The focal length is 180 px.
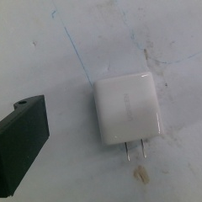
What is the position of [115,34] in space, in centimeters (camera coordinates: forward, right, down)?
(17.0, 1.4, -6.3)

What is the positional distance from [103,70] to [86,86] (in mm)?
21

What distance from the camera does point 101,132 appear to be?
0.450 feet

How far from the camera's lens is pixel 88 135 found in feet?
0.531

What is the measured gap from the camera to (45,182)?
160mm

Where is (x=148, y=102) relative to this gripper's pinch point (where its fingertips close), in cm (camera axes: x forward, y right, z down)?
(2.0, 1.8, -0.7)

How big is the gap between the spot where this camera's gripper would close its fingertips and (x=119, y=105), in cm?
2.3

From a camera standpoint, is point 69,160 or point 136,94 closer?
point 136,94

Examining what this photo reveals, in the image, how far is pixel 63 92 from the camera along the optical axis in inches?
6.65

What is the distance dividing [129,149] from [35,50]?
0.126m

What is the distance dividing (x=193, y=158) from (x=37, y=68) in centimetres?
16.0

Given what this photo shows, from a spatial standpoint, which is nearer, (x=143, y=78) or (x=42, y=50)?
(x=143, y=78)

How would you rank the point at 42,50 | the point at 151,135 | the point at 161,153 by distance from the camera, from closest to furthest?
1. the point at 151,135
2. the point at 161,153
3. the point at 42,50

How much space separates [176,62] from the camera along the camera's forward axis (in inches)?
6.35

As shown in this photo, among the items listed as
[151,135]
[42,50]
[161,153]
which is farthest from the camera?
[42,50]

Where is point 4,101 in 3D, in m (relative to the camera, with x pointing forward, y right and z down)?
(0.174, -0.088, 0.000)

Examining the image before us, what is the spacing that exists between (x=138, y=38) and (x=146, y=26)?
14 millimetres

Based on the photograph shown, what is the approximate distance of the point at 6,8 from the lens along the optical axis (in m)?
0.185

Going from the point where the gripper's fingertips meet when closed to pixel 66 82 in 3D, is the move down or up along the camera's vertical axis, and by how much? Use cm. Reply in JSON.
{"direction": "up", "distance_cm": 2.5}

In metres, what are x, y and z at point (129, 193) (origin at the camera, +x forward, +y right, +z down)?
(0.152, 0.025, 0.078)

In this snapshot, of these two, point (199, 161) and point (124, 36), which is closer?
point (199, 161)

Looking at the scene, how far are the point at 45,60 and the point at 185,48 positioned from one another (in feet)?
0.426

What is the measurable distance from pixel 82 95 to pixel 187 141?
0.101 m

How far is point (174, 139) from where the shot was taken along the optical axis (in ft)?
0.503

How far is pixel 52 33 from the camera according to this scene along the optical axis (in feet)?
0.581

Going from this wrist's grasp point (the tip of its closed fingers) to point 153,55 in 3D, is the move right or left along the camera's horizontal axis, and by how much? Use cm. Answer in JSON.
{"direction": "right", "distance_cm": 3.1}

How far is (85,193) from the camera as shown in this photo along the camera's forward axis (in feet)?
0.510
